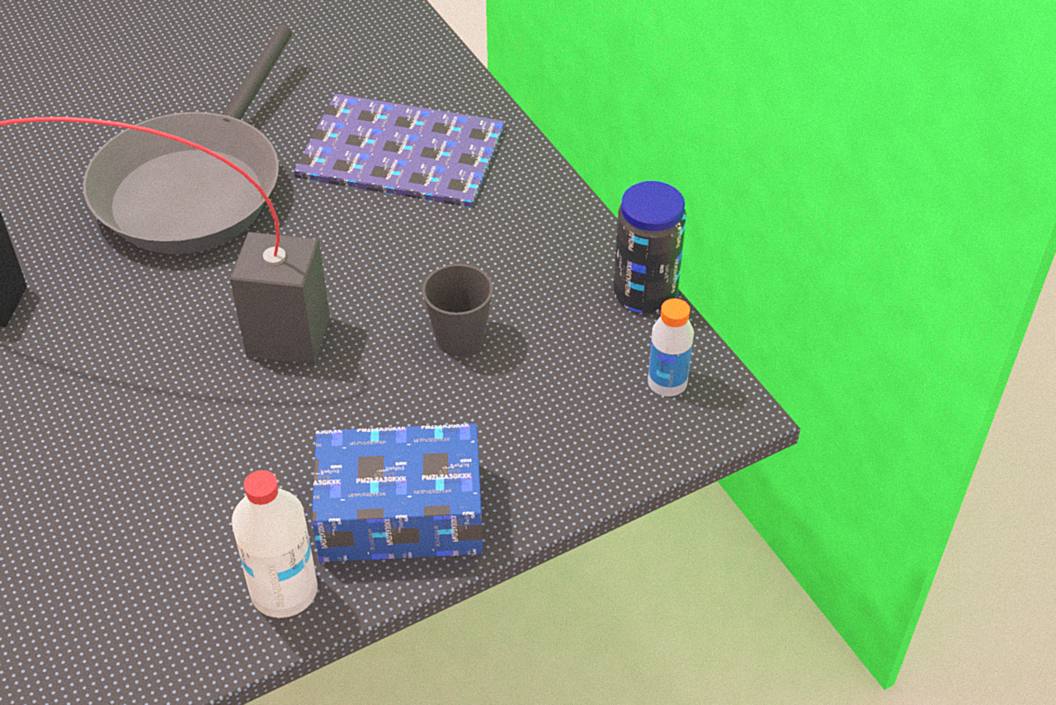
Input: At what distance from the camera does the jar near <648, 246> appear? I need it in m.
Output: 1.66m
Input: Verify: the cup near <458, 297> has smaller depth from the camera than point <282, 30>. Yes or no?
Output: yes
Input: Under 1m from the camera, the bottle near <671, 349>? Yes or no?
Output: no
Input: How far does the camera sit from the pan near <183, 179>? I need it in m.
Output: 1.90m
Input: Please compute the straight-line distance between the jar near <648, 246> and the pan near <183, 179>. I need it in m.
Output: 0.63m
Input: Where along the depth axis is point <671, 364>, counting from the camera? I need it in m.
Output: 1.63m
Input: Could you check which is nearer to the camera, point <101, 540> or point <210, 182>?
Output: point <101, 540>
